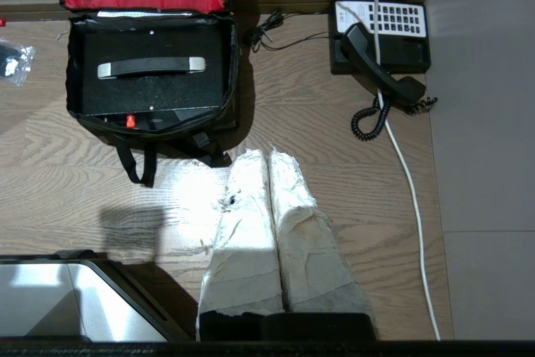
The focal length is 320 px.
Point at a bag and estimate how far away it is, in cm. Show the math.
Position in the image: (154, 58)
Opposite edges: (67, 93), (237, 93)
Size in the image = 237 - 67 = 170 px
Physical size ≈ 30.8 cm
Distance from the camera = focal length * physical size / size in the image = 320 * 30.8 / 170 = 58.0 cm
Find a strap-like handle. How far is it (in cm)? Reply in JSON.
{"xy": [126, 156], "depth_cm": 60.7}
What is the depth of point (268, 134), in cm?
72.1
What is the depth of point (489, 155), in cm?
53.9
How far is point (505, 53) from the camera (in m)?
0.504
